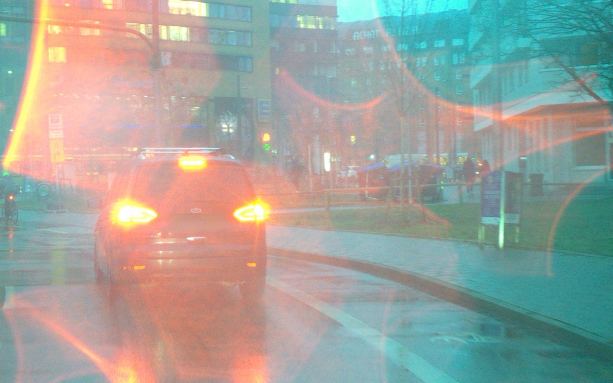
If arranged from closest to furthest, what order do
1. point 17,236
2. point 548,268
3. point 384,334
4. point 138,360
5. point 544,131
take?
point 384,334
point 138,360
point 548,268
point 17,236
point 544,131

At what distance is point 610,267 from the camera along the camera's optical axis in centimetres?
1678

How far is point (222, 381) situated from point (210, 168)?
2319 millimetres

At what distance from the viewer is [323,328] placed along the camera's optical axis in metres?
13.2

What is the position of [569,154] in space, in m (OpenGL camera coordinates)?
(11.89, 1.65, -55.63)

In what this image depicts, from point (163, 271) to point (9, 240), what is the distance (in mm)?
34930

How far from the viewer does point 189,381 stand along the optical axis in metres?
13.2

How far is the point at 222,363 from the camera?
13242mm

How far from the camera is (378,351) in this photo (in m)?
10.9

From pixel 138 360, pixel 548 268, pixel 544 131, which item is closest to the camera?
pixel 138 360

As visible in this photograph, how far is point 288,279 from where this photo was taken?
13470 mm

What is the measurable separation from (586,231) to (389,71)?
20.0 ft

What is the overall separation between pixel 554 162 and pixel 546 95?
3898mm

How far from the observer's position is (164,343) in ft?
43.3

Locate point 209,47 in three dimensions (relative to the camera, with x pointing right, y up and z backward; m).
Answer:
(-1.06, 1.57, -13.40)

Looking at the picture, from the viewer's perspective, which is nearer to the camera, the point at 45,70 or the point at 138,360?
the point at 138,360

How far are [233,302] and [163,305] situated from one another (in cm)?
78

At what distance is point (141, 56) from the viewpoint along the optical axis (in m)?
47.5

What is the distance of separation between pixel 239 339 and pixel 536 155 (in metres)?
57.5

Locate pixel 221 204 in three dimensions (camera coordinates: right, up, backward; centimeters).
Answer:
(-92, -14, -1335)

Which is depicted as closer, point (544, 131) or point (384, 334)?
point (384, 334)

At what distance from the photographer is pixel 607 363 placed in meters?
10.4

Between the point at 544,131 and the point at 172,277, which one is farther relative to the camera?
the point at 544,131
